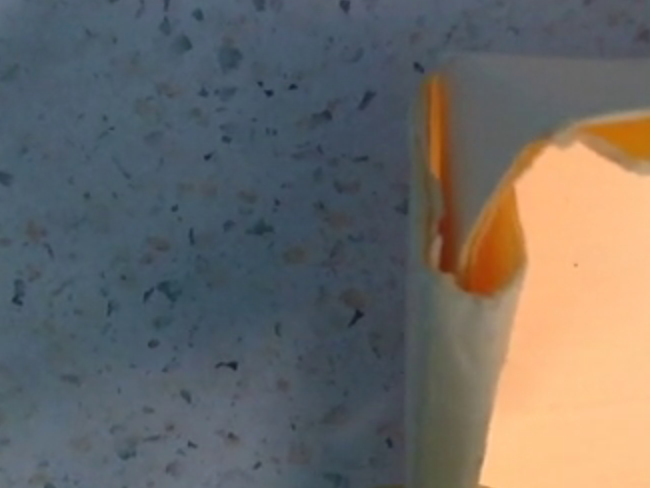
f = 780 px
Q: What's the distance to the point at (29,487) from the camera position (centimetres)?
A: approx. 13.2cm
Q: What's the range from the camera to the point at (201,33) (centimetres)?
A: approx. 11.7cm
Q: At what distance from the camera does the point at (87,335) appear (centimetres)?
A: approx. 12.7cm
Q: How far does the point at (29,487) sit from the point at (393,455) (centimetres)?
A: approx. 5.9cm
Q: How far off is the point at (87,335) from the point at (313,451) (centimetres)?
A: approx. 4.0cm
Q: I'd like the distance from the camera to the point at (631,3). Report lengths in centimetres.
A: approx. 11.5cm
